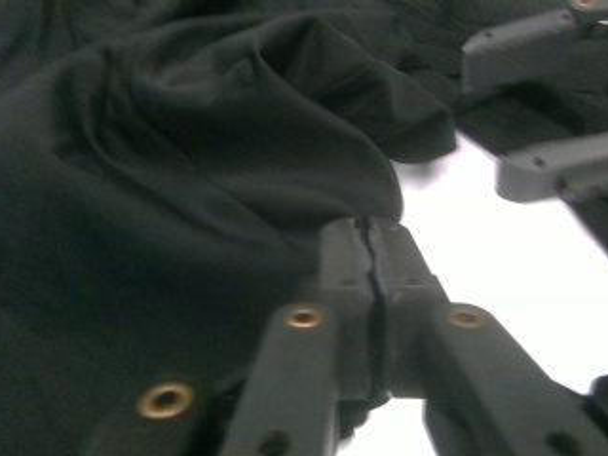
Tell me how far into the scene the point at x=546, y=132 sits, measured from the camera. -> about 8.6 inches
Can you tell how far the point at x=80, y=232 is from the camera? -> about 4.2 inches
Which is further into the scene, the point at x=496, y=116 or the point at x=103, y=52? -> the point at x=496, y=116
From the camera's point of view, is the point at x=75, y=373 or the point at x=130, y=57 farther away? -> the point at x=130, y=57
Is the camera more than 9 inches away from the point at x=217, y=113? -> no
